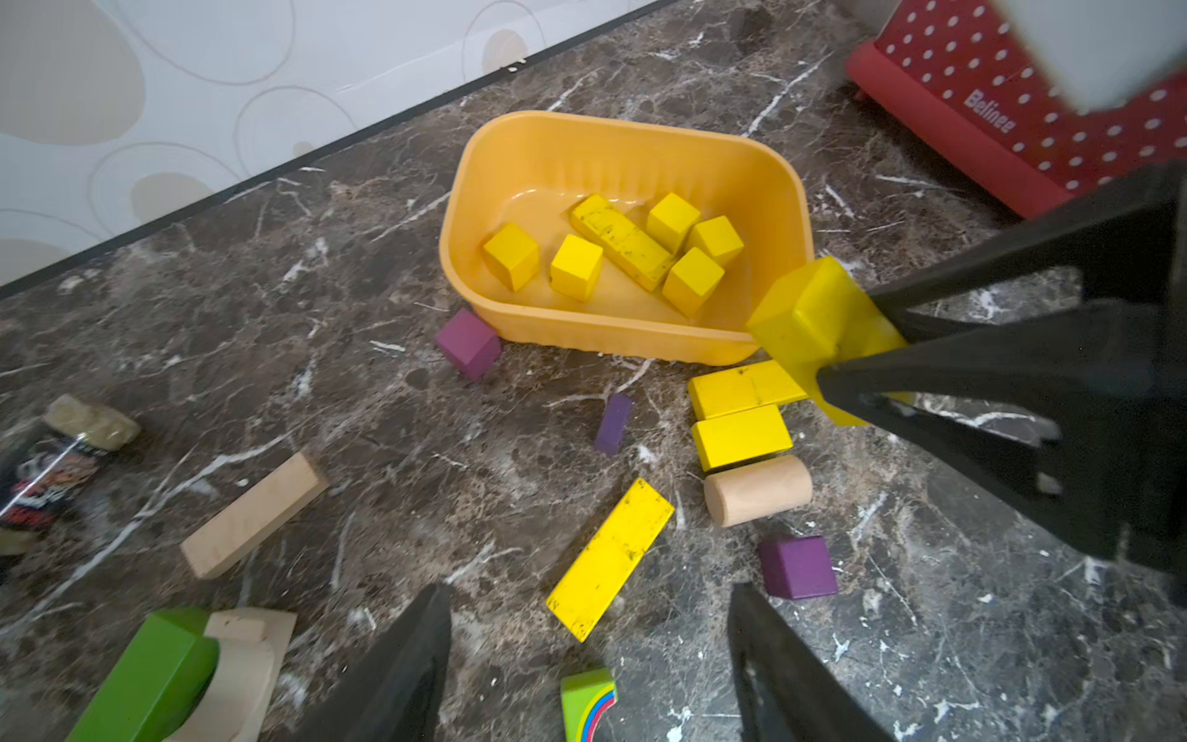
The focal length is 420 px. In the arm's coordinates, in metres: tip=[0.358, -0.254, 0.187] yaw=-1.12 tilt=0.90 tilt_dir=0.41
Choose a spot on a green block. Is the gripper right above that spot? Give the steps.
Green block: pixel (150, 691)
Spot straight below the gripper: (575, 586)
Offset right in the image: about -0.207 m
Offset up in the image: about -0.043 m
Image right, in the arm's axes = (cos(yaw), sin(yaw)) = (cos(-1.12), sin(-1.12)) = (0.436, -0.900)
Image up, in the arm's axes = (-sin(yaw), cos(yaw)) = (0.900, 0.436)
Move = offset right * image right + offset up * image up = -0.207 * (0.436, -0.900) + (-0.043) * (0.900, 0.436) = (-0.129, 0.168) m
New position = tip + move = (0.358, -0.254) + (-0.129, 0.168) = (0.229, -0.086) m
Length of the move = sqrt((-0.129)^2 + 0.168^2) = 0.212 m
Lined up (within 0.02 m)? 0.212 >= 0.02, so no
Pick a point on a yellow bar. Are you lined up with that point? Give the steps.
Yellow bar: pixel (608, 560)
Spot straight below the gripper: (575, 586)
Offset right in the image: about 0.020 m
Offset up in the image: about 0.013 m
Image right, in the arm's axes = (cos(yaw), sin(yaw)) = (cos(-1.12), sin(-1.12)) = (0.436, -0.900)
Image up, in the arm's axes = (-sin(yaw), cos(yaw)) = (0.900, 0.436)
Move = offset right * image right + offset up * image up = 0.020 * (0.436, -0.900) + 0.013 * (0.900, 0.436) = (0.020, -0.012) m
New position = tip + move = (0.358, -0.254) + (0.020, -0.012) = (0.378, -0.266) m
Length of the move = sqrt(0.020^2 + (-0.012)^2) = 0.023 m
Lined up (within 0.02 m)? 0.023 >= 0.02, so no
